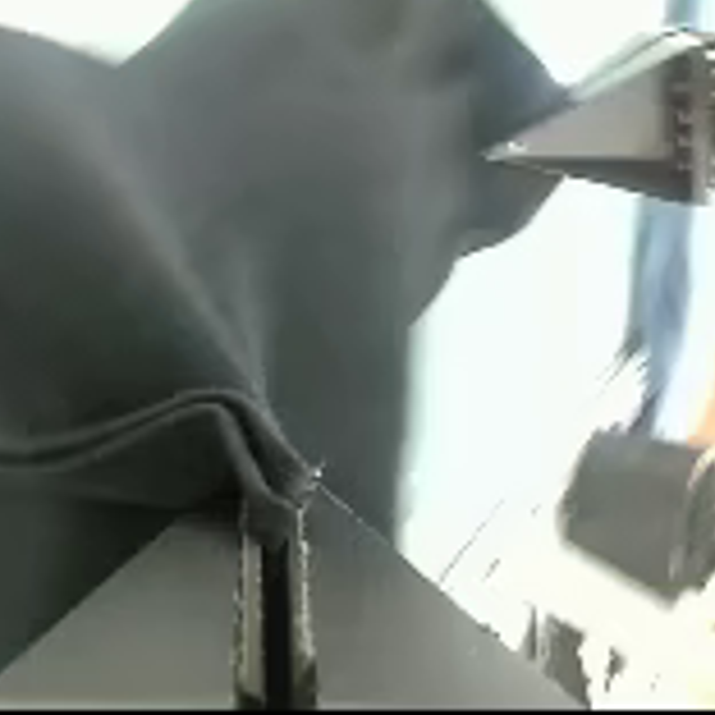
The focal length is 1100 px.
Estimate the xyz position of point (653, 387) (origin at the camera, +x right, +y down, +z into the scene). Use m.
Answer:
(0.206, 0.021, 0.786)

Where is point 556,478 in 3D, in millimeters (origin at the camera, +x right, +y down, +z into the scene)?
(119, 73, 671)

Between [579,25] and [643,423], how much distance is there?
307mm

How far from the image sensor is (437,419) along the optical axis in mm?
534

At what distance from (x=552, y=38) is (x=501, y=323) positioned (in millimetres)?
145

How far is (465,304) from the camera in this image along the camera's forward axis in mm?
536

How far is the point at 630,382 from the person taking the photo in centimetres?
75.9

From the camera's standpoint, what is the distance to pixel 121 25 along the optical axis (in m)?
0.311

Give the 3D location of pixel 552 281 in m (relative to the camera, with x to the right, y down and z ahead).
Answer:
(0.108, -0.042, 0.621)

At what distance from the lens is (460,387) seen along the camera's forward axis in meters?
0.548

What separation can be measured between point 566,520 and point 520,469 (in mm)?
69

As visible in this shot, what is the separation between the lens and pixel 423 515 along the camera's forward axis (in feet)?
1.755

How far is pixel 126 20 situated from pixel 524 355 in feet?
1.137

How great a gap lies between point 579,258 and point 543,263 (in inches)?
2.10

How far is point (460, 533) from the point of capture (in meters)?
0.571

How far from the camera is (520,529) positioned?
638 millimetres

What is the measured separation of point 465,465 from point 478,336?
6.6 cm

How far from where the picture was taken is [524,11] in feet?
1.724
